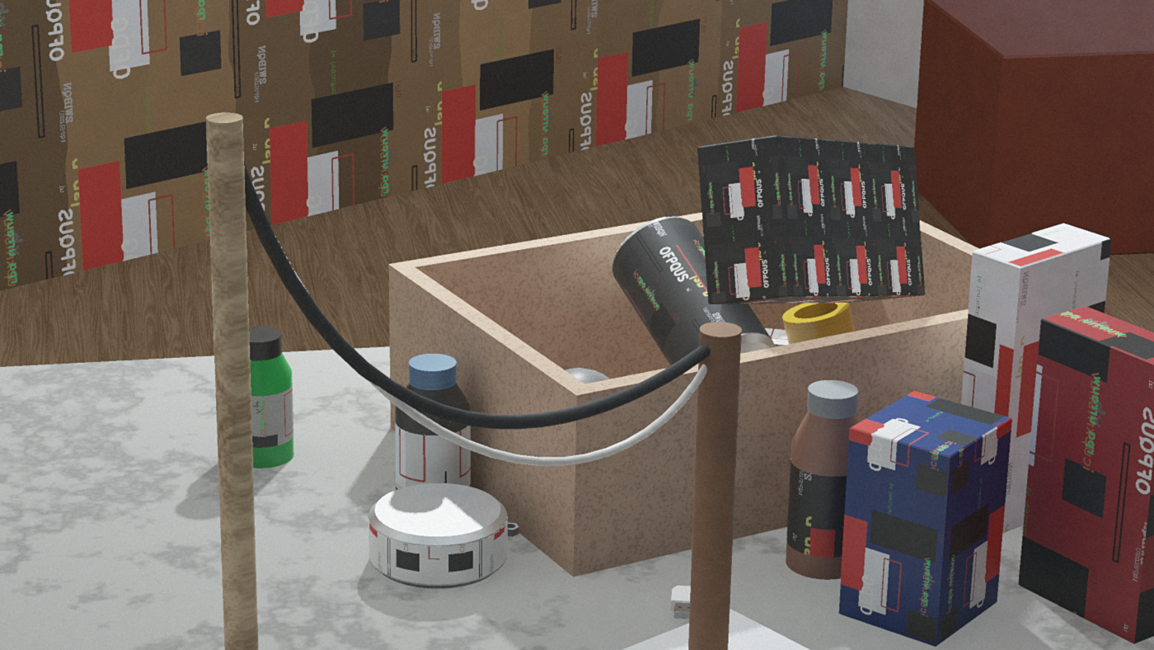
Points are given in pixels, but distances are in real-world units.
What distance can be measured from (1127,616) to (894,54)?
3773 mm

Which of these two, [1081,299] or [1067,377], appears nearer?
[1067,377]

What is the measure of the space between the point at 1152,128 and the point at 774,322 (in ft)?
8.33

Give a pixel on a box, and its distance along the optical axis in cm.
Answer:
(924,516), 149.1 cm

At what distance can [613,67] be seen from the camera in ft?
16.04

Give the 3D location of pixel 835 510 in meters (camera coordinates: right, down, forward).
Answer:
(0.156, 0.112, 1.575)

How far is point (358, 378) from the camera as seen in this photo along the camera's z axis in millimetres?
1885

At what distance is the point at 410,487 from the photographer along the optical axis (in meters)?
1.62

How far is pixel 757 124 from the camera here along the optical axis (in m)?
5.07

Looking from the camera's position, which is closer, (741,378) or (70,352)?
(741,378)

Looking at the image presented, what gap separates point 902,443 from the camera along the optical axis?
1.49 m

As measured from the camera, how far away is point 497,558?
158.4cm

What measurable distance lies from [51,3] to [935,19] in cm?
152.2

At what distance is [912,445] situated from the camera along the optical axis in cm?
148.3

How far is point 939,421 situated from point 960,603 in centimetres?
10.8

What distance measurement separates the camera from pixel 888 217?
177.0 cm

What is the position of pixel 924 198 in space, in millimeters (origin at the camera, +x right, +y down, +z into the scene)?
(621, -226, 4653)

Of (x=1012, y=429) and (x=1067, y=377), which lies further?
(x=1012, y=429)
